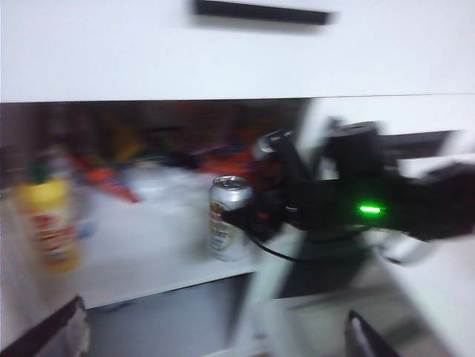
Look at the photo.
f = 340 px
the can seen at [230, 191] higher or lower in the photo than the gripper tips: Higher.
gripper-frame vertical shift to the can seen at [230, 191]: 155 mm down.
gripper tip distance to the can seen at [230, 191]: 359 mm.
